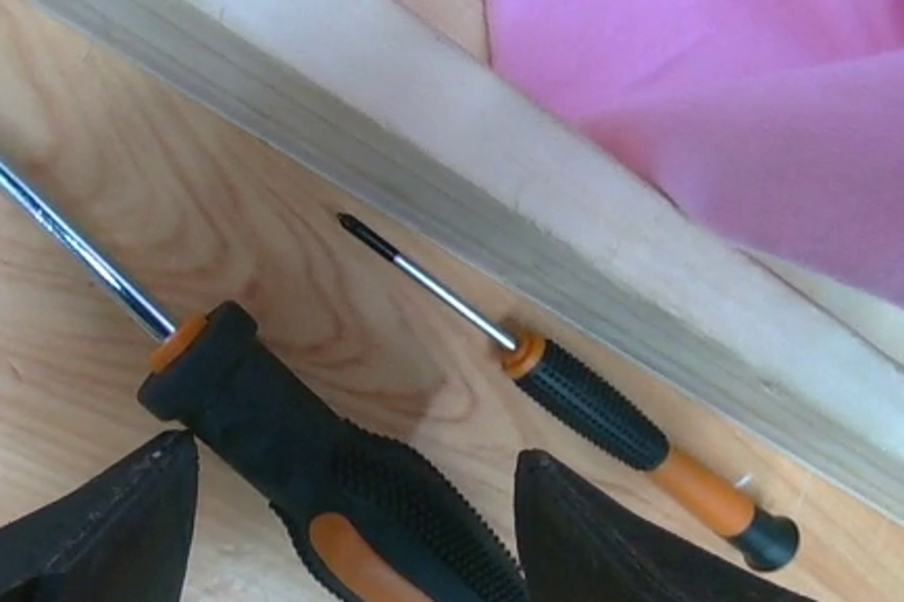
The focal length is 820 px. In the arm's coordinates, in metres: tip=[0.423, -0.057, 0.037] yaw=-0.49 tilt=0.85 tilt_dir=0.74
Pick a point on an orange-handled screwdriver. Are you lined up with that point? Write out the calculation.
Orange-handled screwdriver: pixel (544, 369)
Where the gripper would land if lowered vertically: (352, 462)
Gap right in the picture ≈ 0.047 m
Gap up in the picture ≈ 0.016 m
Picture right, in the arm's axes = (cos(yaw), sin(yaw)) = (cos(-0.49), sin(-0.49)) = (0.882, -0.471)
Picture up, in the arm's axes = (-sin(yaw), cos(yaw)) = (0.471, 0.882)
Move = gap right × picture right + gap up × picture up = 0.047 × (0.882, -0.471) + 0.016 × (0.471, 0.882) = (0.049, -0.008) m
Target = tip + move = (0.423, -0.057) + (0.049, -0.008) = (0.472, -0.065) m
Length of the move = √(0.049² + (-0.008)²) = 0.050 m
Lined up (within 0.02 m)? 0.050 ≥ 0.02, so no
